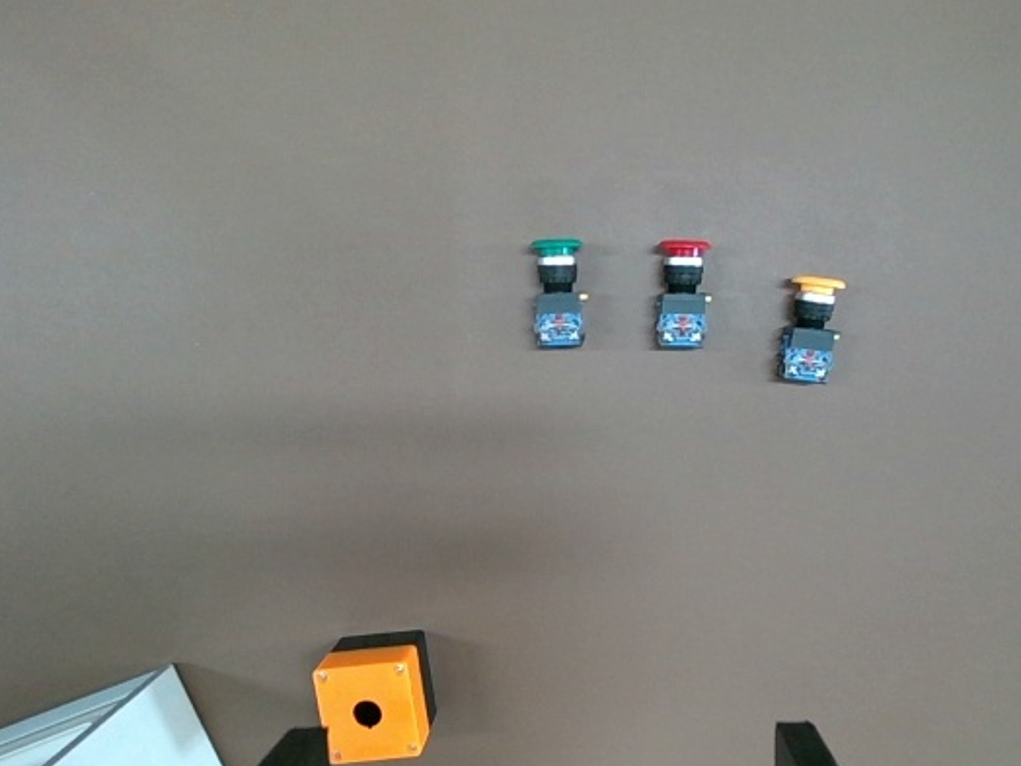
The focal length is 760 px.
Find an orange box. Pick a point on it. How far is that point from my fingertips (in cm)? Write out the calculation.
Where the fingertips would meet: pixel (553, 737), depth ≈ 16.4 cm
Orange box: pixel (375, 685), depth ≈ 57.4 cm
Forward = object depth - fingertip depth = 57.4 - 16.4 = 41.0 cm
Right of the fingertips ≈ -16.3 cm
Down from the fingertips ≈ 11.0 cm
Distance = √(forward² + right² + down²) = √(41.0² + (-16.3)² + 11.0²) = 45.5 cm
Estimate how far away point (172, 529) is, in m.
0.613
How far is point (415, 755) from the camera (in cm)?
58.7
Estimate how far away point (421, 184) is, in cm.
56.4
